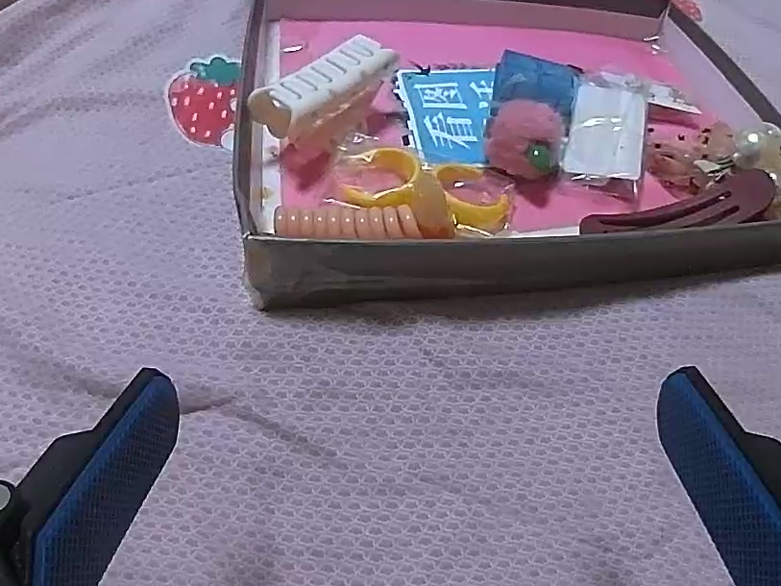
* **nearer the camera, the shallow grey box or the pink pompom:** the shallow grey box
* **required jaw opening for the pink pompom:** 3.5 cm
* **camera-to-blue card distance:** 31.7 cm
